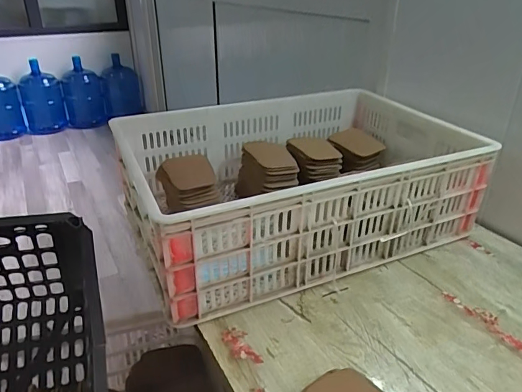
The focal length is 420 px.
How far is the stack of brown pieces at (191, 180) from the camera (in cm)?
82.5
